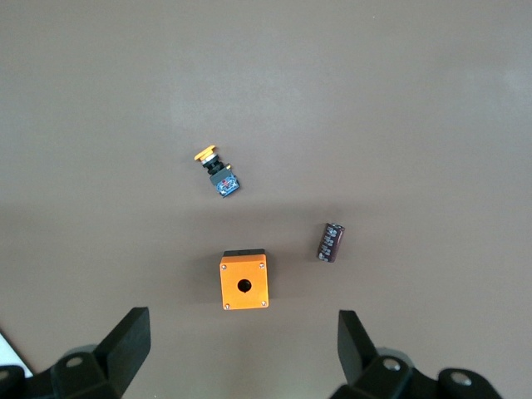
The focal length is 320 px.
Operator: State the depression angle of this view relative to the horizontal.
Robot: 81°
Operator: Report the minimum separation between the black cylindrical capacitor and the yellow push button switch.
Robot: 90 mm
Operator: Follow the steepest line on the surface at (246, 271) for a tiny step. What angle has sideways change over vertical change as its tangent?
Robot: 87°
